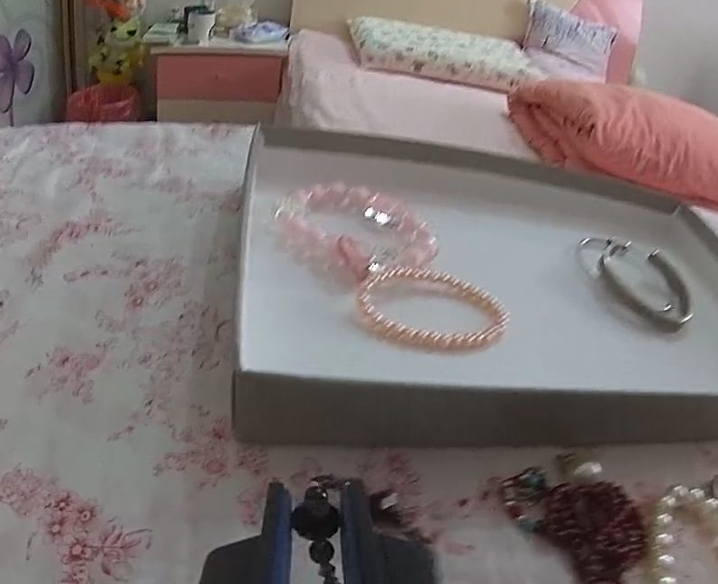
(1) How far back from the lens is the pink nightstand @ (220, 79)?
Solution: 5.9 feet
(2) How far back from the lens is the orange pillow @ (643, 147)?
Solution: 3.7 feet
(3) How far back from the lens is the grey tray @ (526, 413)?
Solution: 0.6 feet
